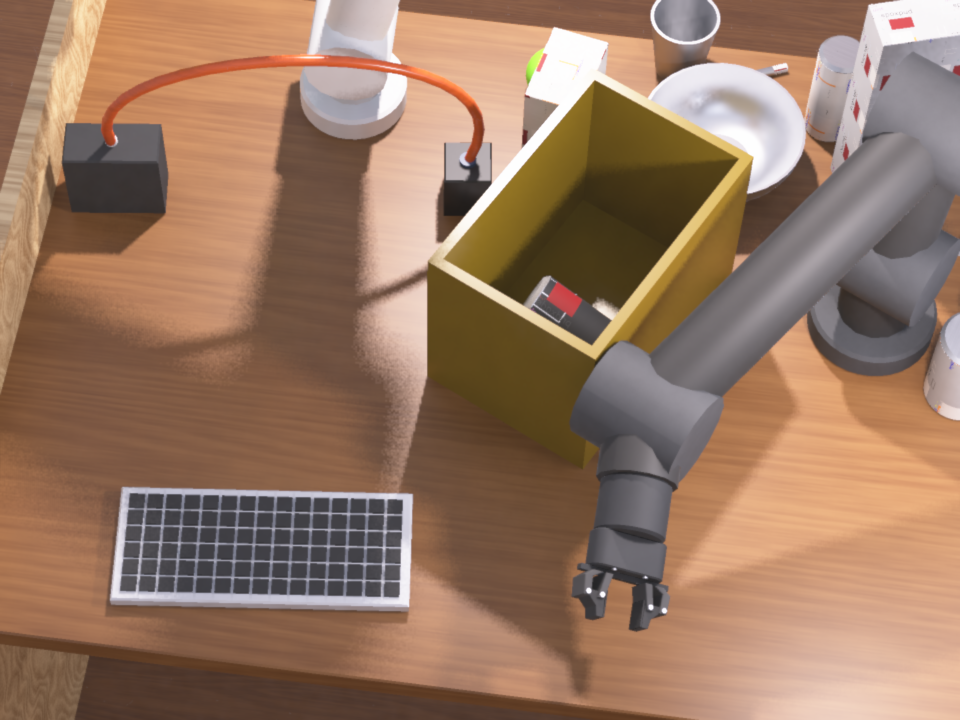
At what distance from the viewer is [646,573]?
2.391 metres

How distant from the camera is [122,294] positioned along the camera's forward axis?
106.82 inches

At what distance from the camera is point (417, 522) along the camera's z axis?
257.3 cm

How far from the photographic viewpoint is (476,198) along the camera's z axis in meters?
2.746

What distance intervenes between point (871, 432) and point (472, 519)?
0.437 meters

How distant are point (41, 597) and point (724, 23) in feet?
5.845

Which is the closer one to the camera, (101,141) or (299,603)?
(299,603)

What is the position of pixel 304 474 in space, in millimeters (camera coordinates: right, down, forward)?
(-184, 120, 2600)

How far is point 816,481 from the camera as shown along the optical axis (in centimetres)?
260.8

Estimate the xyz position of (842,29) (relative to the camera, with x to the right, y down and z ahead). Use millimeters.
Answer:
(568, -518, 3896)

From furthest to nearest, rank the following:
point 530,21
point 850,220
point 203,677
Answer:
point 530,21, point 203,677, point 850,220

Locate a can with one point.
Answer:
(830, 87)

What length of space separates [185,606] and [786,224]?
0.715 m

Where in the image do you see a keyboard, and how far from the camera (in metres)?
(263, 549), 2.534 metres

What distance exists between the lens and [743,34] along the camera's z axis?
3.887 m

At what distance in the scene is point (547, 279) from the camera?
258.9cm

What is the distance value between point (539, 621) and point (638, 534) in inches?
7.18

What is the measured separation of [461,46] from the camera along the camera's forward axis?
9.529ft

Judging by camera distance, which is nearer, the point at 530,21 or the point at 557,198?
the point at 557,198
